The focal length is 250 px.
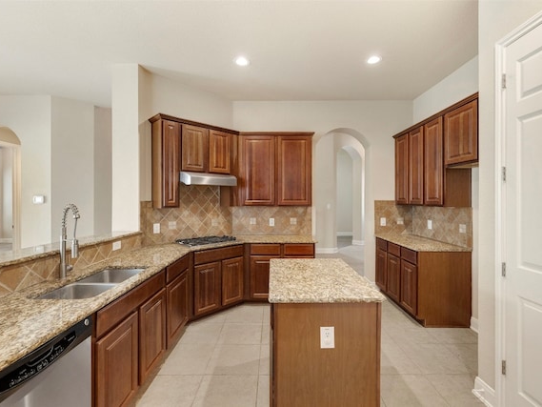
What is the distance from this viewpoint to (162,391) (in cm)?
202

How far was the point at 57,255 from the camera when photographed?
1934 mm

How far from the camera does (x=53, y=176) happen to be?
4080 mm

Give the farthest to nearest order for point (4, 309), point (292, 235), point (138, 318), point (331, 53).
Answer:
point (292, 235) → point (331, 53) → point (138, 318) → point (4, 309)

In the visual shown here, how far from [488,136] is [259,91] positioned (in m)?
2.88

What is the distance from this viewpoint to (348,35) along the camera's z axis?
2.46 metres

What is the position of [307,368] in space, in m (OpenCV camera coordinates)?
(0.21, 0.94, 1.45)

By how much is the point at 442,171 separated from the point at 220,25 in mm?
2806

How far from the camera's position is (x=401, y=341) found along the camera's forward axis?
2658 mm

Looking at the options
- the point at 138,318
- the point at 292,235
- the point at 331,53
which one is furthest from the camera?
the point at 292,235

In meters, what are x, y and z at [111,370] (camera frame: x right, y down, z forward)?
(-0.97, 1.01, 1.57)

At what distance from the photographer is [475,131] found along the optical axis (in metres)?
2.41

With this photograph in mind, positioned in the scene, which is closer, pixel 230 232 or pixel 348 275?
pixel 348 275

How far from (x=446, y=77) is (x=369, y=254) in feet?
8.95

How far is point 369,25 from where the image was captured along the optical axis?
2.32 meters

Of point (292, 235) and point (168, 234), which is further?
point (292, 235)

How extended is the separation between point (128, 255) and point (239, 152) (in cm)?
204

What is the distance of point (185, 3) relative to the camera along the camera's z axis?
209cm

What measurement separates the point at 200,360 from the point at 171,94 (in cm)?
317

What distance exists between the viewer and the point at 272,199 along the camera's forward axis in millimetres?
3801

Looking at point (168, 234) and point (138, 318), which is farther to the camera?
point (168, 234)

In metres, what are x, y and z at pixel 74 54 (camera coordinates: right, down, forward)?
(-2.17, -1.65, 2.87)

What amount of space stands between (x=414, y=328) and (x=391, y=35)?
315 centimetres
